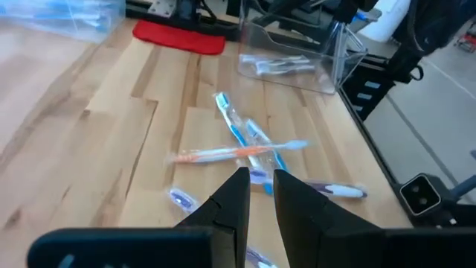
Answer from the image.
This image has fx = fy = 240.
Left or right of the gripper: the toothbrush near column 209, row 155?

left

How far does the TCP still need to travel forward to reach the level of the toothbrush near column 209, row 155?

186 mm

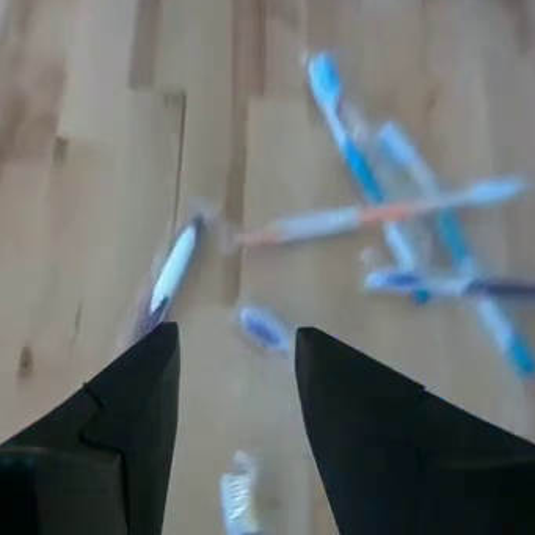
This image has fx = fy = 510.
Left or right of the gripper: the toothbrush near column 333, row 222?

right

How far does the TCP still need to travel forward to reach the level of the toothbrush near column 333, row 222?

226 mm

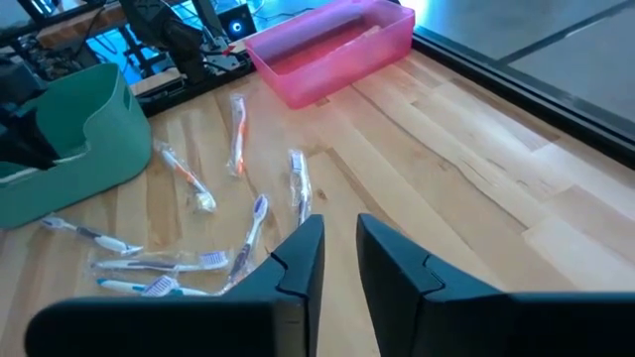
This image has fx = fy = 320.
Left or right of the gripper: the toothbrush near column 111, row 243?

left

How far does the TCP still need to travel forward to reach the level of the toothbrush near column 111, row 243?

246 mm

